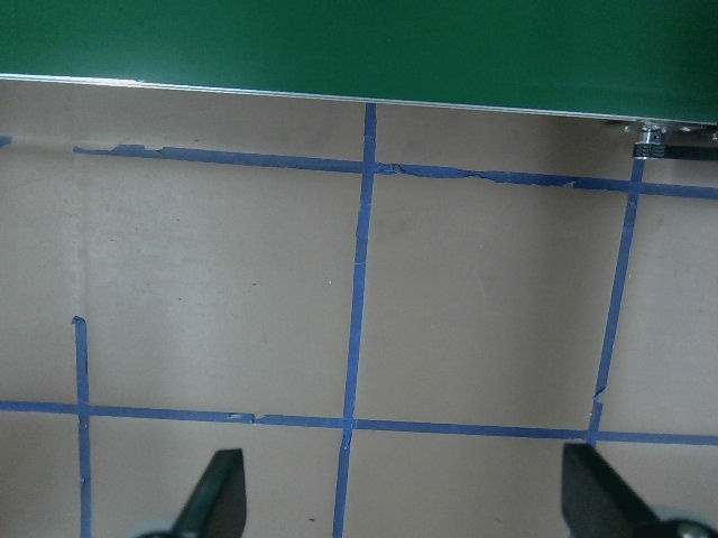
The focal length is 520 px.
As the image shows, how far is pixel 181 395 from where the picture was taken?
0.487 m

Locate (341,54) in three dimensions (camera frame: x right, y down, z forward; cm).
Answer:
(-1.4, -15.1, 36.6)

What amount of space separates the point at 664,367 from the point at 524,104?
0.300m

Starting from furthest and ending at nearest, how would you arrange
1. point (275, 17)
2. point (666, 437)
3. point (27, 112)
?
point (666, 437), point (27, 112), point (275, 17)

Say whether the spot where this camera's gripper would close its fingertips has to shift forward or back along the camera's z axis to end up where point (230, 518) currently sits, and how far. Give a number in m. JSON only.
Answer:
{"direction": "back", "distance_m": 0.030}

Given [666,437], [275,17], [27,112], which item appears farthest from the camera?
[666,437]

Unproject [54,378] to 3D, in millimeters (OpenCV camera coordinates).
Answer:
(-283, 101, 479)

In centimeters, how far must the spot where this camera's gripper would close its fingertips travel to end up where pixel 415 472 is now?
38.0

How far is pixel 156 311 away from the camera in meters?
0.470

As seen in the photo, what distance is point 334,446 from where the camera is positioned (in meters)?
0.502

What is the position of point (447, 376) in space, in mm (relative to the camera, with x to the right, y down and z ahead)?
(81, 101, 492)

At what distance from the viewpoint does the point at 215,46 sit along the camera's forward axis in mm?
363

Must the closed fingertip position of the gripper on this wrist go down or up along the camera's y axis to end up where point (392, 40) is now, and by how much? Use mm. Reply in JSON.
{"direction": "up", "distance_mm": 218}

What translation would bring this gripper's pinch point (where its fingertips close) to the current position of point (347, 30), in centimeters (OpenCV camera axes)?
(-2.2, -22.4, 20.4)

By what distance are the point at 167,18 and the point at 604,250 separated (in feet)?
1.325

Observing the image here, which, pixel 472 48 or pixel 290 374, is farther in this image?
pixel 290 374

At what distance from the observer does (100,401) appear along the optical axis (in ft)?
1.592

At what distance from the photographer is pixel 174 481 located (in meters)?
0.503

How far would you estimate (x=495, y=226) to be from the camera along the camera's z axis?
46.7 cm

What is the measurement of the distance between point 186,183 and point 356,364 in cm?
22.2

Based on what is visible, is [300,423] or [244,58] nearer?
[244,58]

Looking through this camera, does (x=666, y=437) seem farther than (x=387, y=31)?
Yes

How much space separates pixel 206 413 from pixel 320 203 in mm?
225

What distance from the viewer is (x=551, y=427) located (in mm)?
506

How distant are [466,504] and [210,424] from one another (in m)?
0.263

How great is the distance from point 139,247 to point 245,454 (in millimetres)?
218

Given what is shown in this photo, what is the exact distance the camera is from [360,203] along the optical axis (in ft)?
1.504
